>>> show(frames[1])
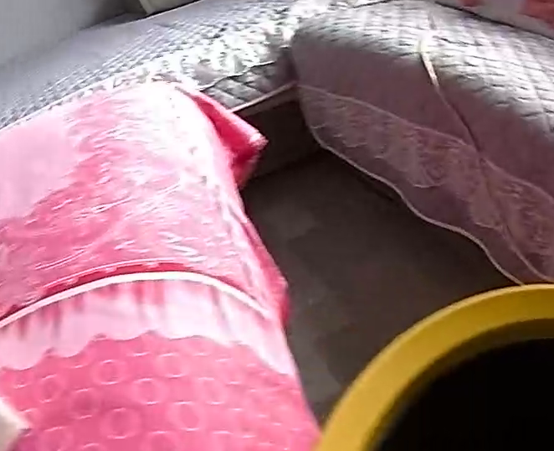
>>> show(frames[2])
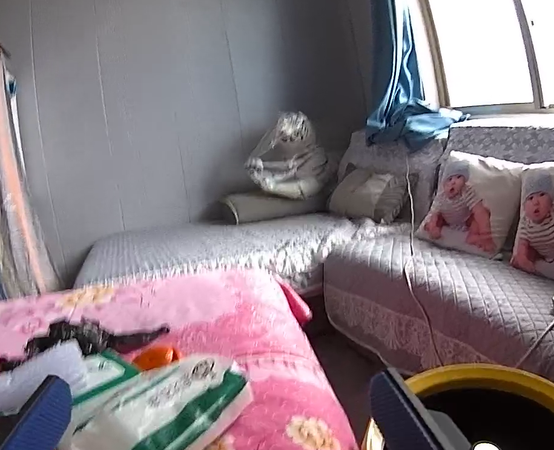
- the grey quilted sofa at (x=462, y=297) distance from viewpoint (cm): 81.7
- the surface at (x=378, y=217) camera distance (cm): 170.2
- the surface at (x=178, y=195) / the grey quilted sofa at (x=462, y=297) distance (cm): 172.6
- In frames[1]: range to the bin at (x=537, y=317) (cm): 24.0
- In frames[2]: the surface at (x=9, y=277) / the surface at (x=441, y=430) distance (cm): 178.8
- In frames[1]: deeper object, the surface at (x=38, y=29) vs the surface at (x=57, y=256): surface at (x=38, y=29)
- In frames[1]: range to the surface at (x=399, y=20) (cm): 100.5
